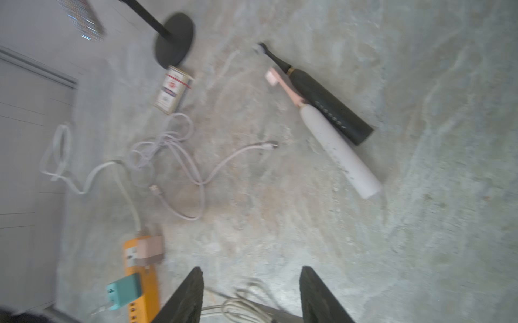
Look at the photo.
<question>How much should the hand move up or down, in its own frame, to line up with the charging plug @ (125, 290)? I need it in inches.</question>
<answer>9.0 inches down</answer>
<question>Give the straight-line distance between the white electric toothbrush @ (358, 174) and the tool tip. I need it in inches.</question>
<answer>approximately 7.3 inches</answer>
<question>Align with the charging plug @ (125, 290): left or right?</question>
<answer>left</answer>
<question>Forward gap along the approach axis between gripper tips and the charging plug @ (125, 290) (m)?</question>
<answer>approximately 0.134 meters</answer>
